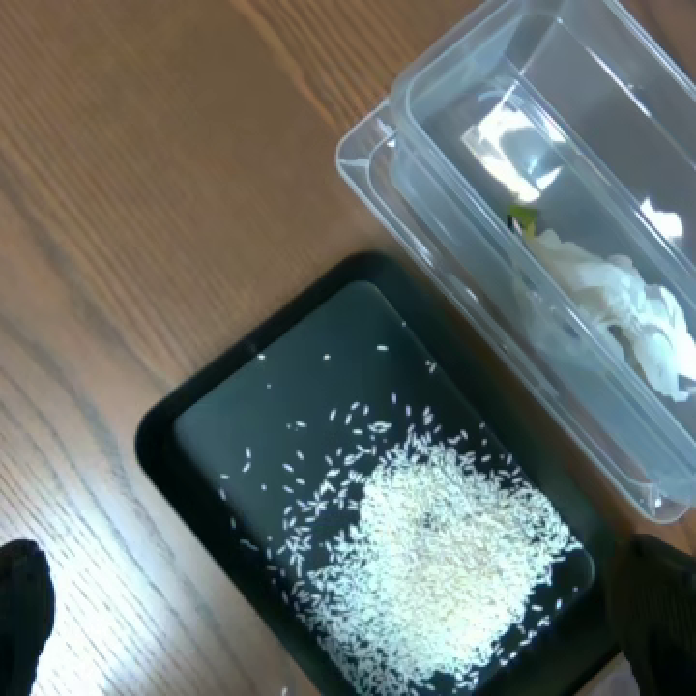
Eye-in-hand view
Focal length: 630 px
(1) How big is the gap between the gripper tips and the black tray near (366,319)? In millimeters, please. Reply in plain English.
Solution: Distance from the claw tips to the black tray near (366,319) is estimated at 313 mm.
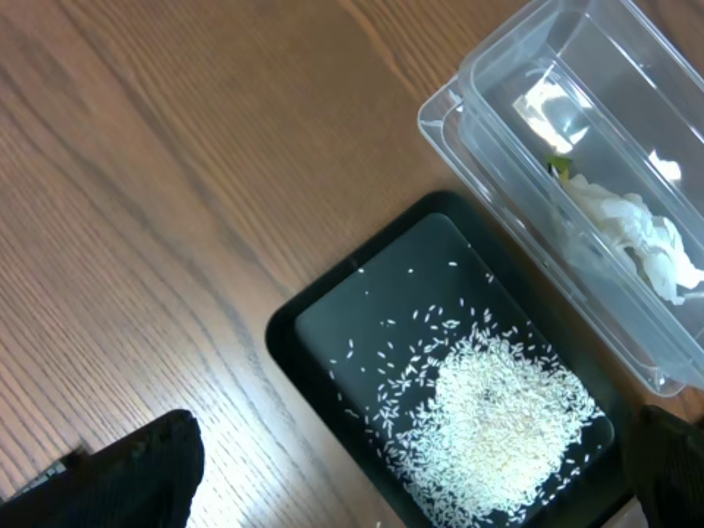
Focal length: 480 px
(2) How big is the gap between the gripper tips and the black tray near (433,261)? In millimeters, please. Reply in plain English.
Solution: Distance from the claw tips to the black tray near (433,261) is estimated at 307 mm.
